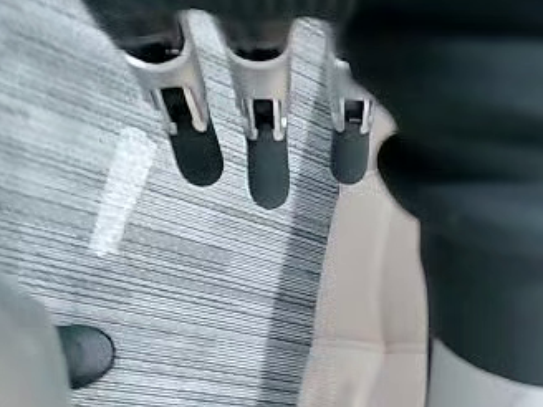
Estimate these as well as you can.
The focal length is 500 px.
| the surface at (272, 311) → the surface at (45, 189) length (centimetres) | 28.2 |
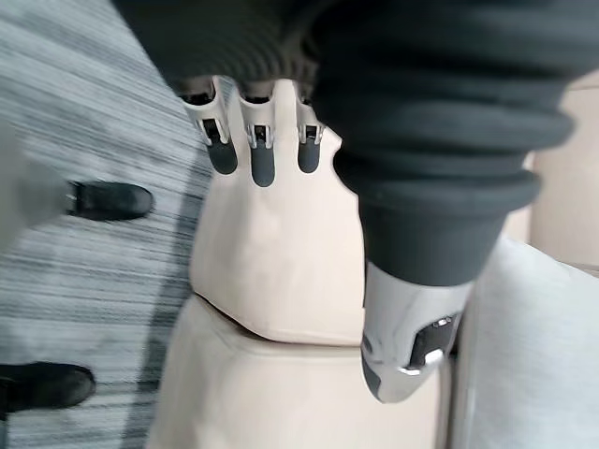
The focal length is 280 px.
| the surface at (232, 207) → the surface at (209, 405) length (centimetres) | 23.5 |
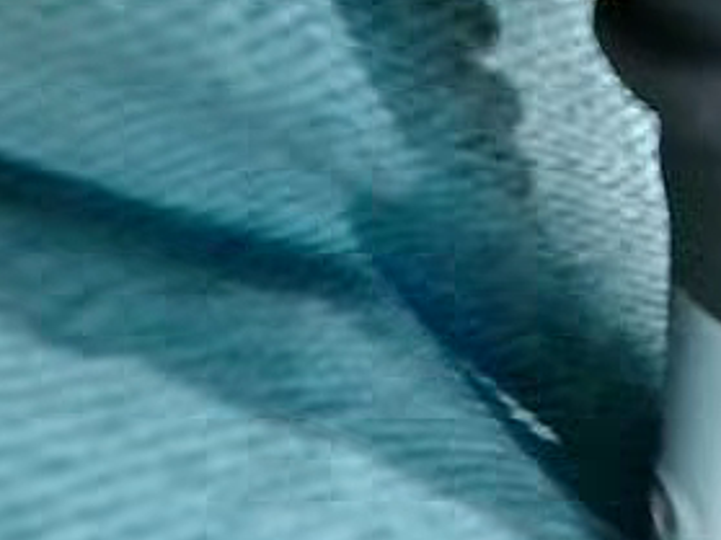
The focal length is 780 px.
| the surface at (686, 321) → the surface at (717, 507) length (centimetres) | 2.1 |
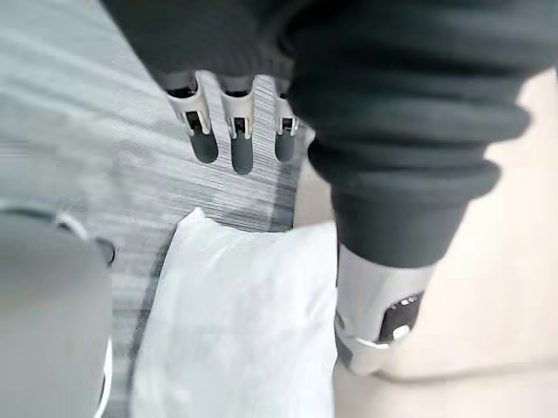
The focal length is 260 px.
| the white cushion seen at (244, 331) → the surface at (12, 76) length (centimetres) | 58.4 |
